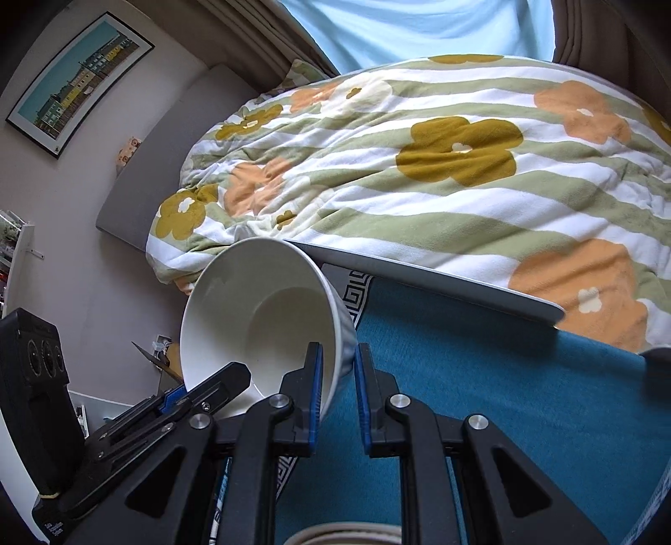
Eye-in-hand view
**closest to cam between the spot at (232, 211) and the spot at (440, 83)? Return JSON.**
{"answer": "spot at (440, 83)"}

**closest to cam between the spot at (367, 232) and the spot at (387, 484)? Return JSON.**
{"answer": "spot at (387, 484)"}

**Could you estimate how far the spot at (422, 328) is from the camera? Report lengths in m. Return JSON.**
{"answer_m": 0.197}

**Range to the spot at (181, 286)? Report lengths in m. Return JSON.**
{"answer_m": 0.745}

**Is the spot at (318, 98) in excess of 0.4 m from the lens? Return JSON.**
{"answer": true}

